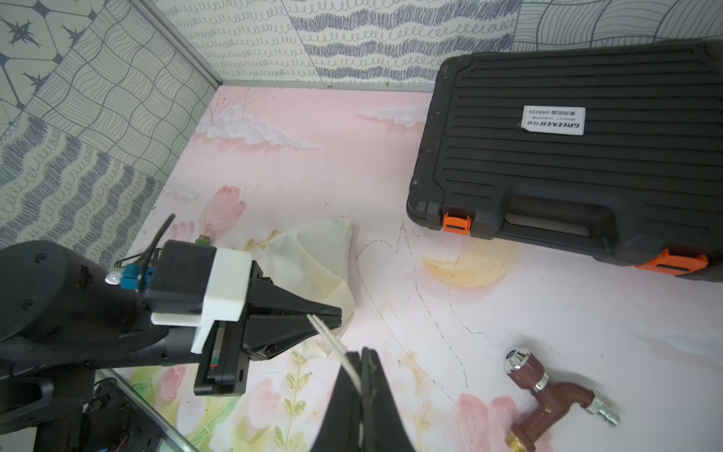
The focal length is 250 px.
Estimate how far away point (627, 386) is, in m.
0.288
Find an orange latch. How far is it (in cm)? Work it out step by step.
Position in the image: (455, 225)
Edges: (443, 222), (470, 226)
Size in the image = sqrt((470 - 443)**2 + (226 - 222)**2) = 27 px
Real size ~ 3.6 cm
Distance = focal length * real size / size in the image = 250 * 3.6 / 27 = 33.3 cm
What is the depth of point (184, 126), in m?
0.760
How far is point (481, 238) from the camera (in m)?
0.373
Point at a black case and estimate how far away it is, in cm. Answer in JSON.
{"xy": [613, 193], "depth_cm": 28.8}
